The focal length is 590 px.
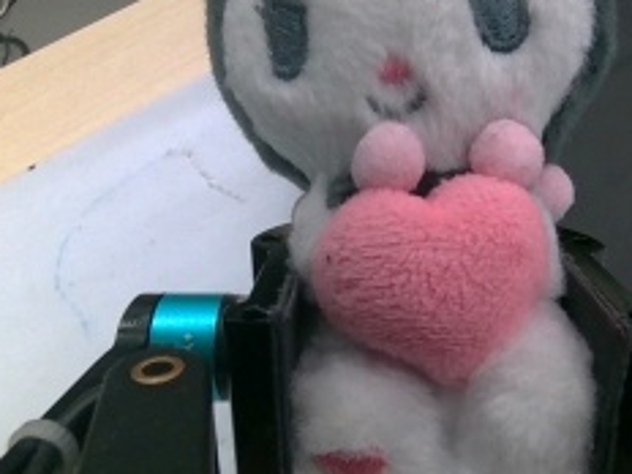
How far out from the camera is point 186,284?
0.774 ft

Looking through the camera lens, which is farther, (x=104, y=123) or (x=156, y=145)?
(x=104, y=123)

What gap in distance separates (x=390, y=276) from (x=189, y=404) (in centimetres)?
2.6

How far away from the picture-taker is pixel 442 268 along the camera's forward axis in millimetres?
67

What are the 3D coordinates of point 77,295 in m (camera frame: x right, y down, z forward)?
(-0.092, 0.023, 0.239)

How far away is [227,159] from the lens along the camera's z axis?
25.9 cm

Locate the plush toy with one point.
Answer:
[415, 189]

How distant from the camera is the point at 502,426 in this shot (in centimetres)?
7.2

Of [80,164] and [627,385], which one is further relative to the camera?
[80,164]

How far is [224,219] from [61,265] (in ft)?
0.219

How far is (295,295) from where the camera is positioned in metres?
0.084

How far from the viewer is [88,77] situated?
0.313 metres

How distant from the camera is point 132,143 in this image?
26.8 cm

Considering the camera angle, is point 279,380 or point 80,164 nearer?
point 279,380

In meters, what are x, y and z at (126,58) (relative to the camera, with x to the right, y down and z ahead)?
(-0.098, -0.093, 0.317)

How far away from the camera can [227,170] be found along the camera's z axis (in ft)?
0.844

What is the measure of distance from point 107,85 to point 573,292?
280mm

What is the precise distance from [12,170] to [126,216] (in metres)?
0.081
